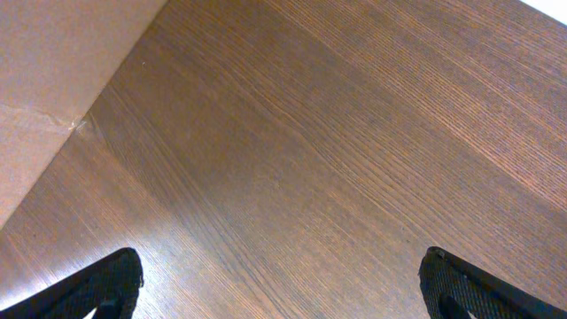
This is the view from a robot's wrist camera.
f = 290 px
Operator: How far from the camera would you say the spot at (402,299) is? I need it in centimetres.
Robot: 29.8
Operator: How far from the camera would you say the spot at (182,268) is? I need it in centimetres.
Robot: 35.7
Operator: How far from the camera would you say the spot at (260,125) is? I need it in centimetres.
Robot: 34.9
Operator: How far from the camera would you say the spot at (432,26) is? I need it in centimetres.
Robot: 31.4
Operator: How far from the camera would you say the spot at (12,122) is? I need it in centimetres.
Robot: 34.3
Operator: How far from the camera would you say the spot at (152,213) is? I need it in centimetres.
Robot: 37.3
